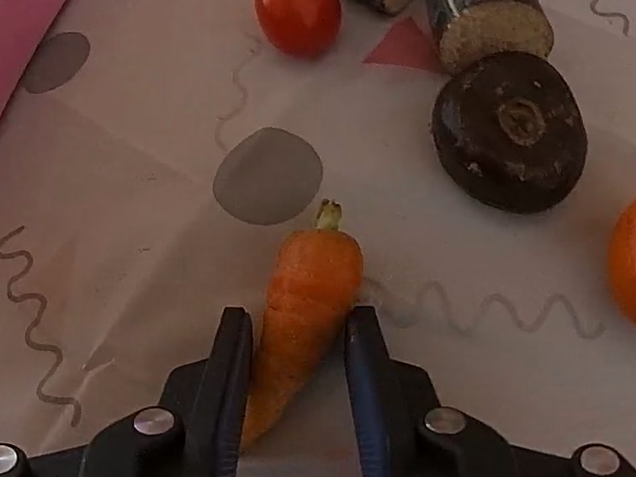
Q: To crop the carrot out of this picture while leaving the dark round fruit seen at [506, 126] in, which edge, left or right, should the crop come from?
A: Left
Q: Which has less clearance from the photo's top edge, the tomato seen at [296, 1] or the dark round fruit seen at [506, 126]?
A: The tomato
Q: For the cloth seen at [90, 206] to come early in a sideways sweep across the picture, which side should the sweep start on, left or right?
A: Left
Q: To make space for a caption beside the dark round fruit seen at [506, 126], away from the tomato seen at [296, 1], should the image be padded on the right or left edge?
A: Right
